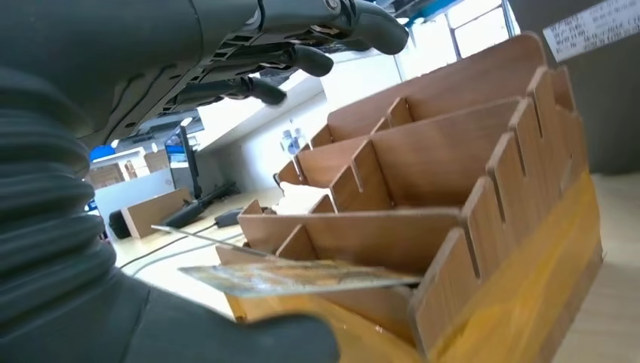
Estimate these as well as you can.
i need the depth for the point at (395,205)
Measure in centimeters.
22.6 centimeters

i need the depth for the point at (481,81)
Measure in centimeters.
19.6 centimeters

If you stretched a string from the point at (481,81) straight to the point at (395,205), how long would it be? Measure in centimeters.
9.4 centimeters

